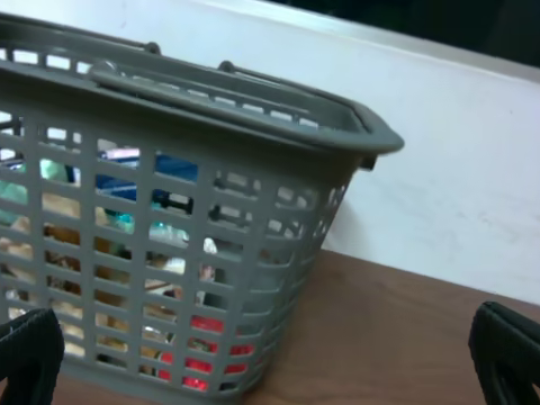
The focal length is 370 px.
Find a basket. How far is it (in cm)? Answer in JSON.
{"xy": [136, 176], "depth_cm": 21.7}
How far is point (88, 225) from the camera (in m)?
0.236
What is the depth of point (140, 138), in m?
0.203
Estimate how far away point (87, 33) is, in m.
0.446
